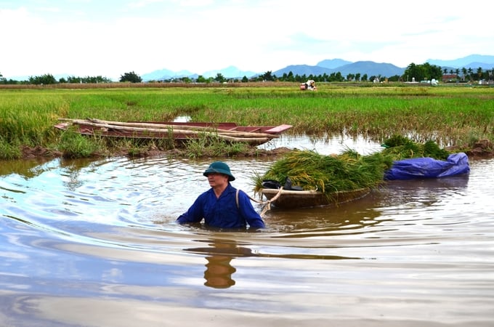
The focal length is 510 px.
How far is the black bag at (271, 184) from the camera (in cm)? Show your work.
Opposite edges: (261, 183), (280, 184)
Physical span ≈ 21.8 cm
Span in pixels = sqrt((280 - 261)^2 + (184 - 183)^2) = 19 px
Depth = focal length * physical span / span in pixels = 510 * 21.8 / 19 = 585.2 cm
